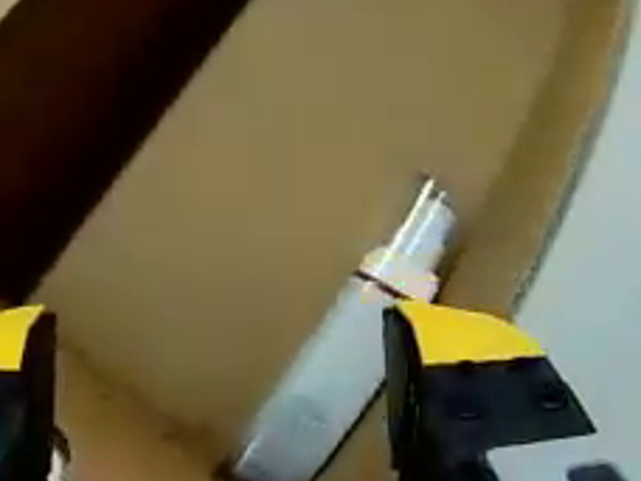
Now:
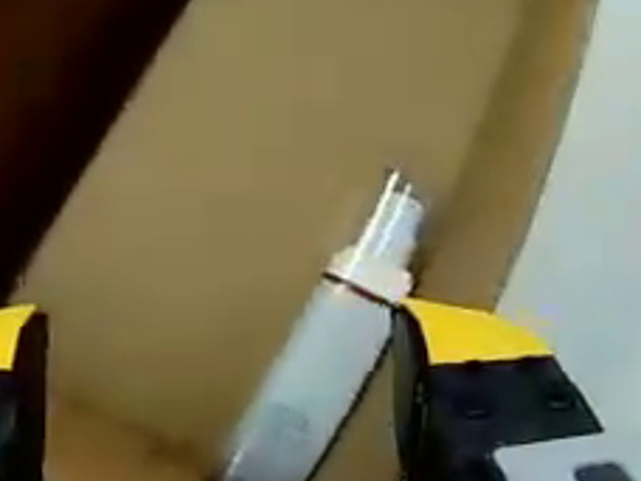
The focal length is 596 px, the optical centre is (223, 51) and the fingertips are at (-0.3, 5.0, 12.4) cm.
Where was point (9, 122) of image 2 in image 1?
[63, 106]
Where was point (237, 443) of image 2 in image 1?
[255, 430]
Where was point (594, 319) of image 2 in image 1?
[613, 336]
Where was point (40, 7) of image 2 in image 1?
[101, 0]
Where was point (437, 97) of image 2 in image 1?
[474, 112]
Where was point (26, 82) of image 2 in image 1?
[74, 79]
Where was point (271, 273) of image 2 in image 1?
[305, 267]
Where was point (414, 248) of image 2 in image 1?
[442, 253]
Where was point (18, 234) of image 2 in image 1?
[61, 215]
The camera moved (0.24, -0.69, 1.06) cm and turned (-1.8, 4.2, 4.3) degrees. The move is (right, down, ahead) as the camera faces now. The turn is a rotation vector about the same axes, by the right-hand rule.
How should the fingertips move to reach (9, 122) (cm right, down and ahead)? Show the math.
In image 1: (63, 106)
Lens distortion: too large to triangulate
Depth ~ 18.6 cm
Right of the camera ~ -7.0 cm
Down from the camera ~ 2.3 cm
Offset = (right, down, depth) - fingertips = (-7.0, 2.3, 18.6) - (-0.3, 5.0, 12.4) = (-6.7, -2.7, 6.2) cm
Between the fingers? no
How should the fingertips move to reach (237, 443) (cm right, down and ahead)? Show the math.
In image 1: (255, 430)
Lens distortion: too large to triangulate
Depth ~ 15.7 cm
Right of the camera ~ 0.4 cm
Down from the camera ~ 12.2 cm
Offset = (right, down, depth) - fingertips = (0.4, 12.2, 15.7) - (-0.3, 5.0, 12.4) = (0.7, 7.2, 3.3) cm
Between the fingers? no
